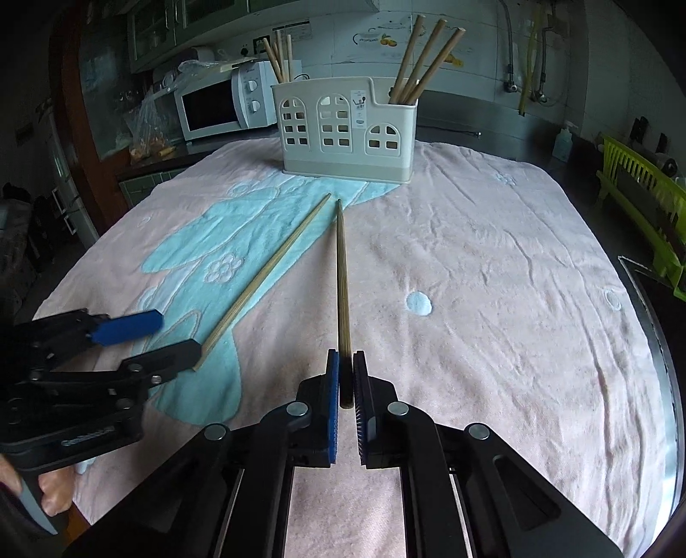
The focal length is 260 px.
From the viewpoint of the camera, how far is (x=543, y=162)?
2.110 feet

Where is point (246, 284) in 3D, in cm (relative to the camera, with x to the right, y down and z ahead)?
(-7.8, -0.6, 20.6)

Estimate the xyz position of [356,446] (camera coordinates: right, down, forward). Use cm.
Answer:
(0.7, 8.0, 12.1)

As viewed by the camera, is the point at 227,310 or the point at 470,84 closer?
the point at 227,310

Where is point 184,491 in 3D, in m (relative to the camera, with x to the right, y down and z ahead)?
(-0.041, 0.051, 0.044)

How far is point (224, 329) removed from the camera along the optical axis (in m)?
0.175

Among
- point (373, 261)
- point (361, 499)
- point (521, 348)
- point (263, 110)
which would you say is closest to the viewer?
point (361, 499)

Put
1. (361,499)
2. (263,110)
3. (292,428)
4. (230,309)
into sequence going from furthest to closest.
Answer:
(263,110) → (230,309) → (361,499) → (292,428)

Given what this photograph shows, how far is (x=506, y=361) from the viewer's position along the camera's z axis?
0.476ft

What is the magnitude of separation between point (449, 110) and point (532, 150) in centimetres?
36.5

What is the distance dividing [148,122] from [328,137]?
3.646ft

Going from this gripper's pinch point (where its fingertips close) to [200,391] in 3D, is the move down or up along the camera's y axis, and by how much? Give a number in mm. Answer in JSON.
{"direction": "down", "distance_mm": 28}

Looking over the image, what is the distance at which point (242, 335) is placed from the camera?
17.4 cm

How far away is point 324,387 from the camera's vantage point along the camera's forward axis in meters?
0.092

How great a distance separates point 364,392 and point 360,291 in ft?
0.368

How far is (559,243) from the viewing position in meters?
0.227

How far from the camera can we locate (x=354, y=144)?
30.1 centimetres

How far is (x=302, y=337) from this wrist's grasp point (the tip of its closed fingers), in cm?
5.0

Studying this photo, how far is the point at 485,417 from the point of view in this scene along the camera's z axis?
0.123 meters

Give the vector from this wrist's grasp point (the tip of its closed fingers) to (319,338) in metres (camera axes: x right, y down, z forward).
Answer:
(-0.016, -0.006, 0.039)

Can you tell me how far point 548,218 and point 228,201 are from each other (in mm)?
433

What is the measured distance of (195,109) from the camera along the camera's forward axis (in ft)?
2.323

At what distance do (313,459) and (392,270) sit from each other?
16.5cm

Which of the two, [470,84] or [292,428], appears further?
[470,84]

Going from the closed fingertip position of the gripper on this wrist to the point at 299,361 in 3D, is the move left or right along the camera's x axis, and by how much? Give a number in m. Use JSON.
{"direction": "left", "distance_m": 0.028}

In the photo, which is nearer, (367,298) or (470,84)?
(367,298)

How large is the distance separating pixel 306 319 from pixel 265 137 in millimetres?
703
